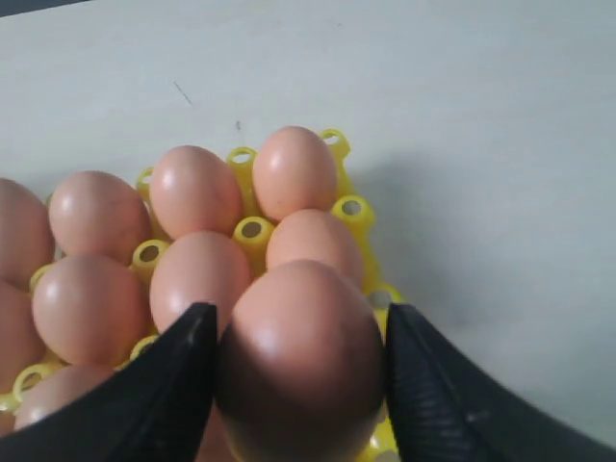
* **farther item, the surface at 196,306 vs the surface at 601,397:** The surface at 601,397.
